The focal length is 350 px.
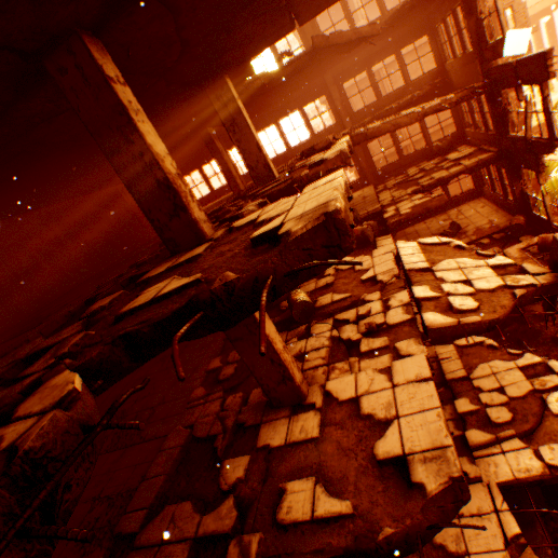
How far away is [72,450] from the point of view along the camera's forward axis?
1711 mm

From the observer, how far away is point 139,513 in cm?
522

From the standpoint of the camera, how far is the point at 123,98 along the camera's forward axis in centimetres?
422

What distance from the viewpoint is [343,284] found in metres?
8.91

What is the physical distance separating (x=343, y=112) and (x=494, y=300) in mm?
13782

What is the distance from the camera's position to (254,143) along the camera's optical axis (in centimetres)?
886

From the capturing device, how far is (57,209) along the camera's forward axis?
40.5 ft

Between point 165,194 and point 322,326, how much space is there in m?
4.39

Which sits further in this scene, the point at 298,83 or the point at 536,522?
the point at 298,83

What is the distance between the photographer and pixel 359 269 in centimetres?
910

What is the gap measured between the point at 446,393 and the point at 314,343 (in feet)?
13.9

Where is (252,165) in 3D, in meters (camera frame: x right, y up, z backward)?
(-0.68, 2.95, -9.12)

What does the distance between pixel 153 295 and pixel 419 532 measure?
3425 mm

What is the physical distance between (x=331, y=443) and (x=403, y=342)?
208cm

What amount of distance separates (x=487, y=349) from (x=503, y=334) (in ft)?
10.1

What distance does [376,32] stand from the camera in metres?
10.8

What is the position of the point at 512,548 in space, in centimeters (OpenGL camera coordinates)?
(363, -420, -515)

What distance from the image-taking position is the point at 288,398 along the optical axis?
18.5 feet

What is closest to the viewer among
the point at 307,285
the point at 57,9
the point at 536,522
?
the point at 57,9

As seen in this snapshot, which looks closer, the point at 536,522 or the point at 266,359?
the point at 266,359

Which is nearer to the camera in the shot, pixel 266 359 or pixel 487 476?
pixel 266 359

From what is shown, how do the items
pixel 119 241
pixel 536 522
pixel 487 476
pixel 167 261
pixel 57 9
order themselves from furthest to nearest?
pixel 119 241 → pixel 536 522 → pixel 487 476 → pixel 167 261 → pixel 57 9

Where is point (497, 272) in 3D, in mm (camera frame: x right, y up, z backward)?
(4586, 130, -7047)
